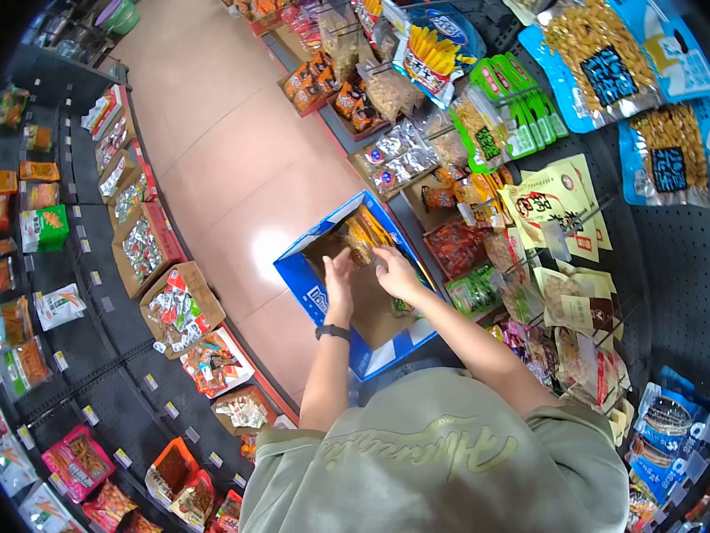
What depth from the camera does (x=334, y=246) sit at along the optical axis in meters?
0.735

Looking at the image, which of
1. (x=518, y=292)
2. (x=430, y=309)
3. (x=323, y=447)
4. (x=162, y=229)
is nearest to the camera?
(x=323, y=447)

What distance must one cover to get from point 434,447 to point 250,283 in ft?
4.225

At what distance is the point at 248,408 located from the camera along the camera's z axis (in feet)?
3.783

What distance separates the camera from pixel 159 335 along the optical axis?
107.2 centimetres

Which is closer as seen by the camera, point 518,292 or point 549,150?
point 549,150

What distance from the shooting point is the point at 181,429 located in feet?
2.858

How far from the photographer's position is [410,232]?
102.8 cm

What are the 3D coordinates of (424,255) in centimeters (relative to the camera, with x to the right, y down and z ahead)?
(27.8, -4.5, 106.8)

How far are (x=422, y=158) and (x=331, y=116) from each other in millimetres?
395

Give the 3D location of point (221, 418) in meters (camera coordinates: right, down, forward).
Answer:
(-0.680, 0.752, 1.093)

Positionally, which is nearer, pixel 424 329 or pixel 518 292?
pixel 424 329

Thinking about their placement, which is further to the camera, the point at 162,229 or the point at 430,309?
the point at 162,229

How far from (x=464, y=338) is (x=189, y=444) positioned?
1.254 meters

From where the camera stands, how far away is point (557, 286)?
1.508 feet

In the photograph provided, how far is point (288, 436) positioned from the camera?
0.295 m

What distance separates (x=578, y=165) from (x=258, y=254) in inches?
52.22

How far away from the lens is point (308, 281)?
0.563m

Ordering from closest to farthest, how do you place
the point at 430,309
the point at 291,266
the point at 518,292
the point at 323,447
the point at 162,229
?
1. the point at 323,447
2. the point at 430,309
3. the point at 291,266
4. the point at 518,292
5. the point at 162,229

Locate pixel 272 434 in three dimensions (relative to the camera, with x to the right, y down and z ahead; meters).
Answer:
(-0.111, 0.218, 0.295)

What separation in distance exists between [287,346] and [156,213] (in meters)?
0.924

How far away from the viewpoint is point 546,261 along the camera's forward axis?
62.1cm

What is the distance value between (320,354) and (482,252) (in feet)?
2.645
